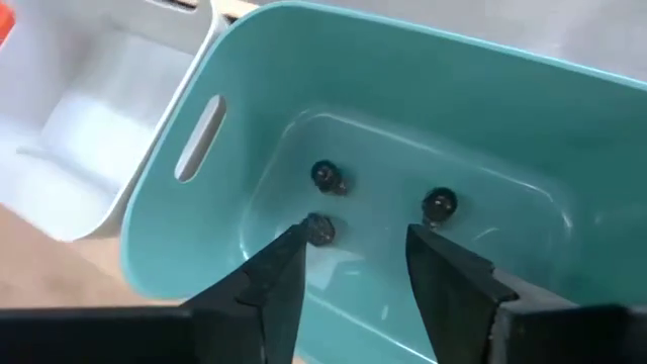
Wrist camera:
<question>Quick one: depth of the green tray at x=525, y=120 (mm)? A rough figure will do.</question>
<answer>146 millimetres</answer>
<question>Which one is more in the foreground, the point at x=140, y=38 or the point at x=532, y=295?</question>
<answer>The point at x=532, y=295</answer>
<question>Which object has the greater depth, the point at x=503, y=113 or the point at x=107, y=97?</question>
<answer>The point at x=107, y=97</answer>
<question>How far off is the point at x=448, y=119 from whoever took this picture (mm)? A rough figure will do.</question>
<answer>171 millimetres</answer>
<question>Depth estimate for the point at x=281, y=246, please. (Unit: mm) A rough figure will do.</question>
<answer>85 millimetres</answer>
